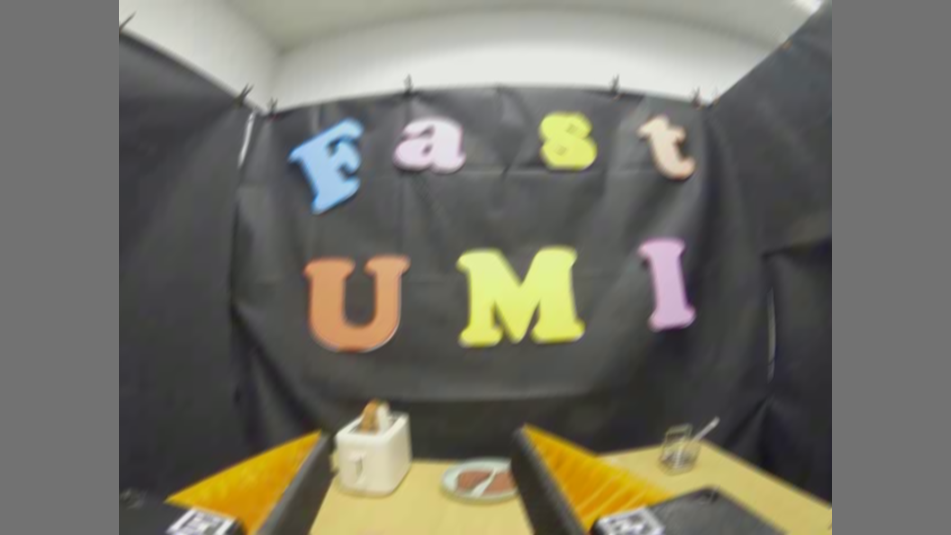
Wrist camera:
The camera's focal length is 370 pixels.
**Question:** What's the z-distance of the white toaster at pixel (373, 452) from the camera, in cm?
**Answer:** 61.8 centimetres

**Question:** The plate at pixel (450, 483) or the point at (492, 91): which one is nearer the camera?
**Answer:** the plate at pixel (450, 483)

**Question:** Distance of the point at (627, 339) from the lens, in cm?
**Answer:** 100.1 centimetres

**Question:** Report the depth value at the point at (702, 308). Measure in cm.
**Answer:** 104.5 centimetres

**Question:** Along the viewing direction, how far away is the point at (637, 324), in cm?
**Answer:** 101.7 centimetres

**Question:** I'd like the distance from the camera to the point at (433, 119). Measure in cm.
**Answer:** 129.5 centimetres

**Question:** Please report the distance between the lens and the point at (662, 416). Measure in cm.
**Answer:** 93.2 centimetres

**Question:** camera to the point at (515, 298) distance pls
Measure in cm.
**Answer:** 104.3 centimetres

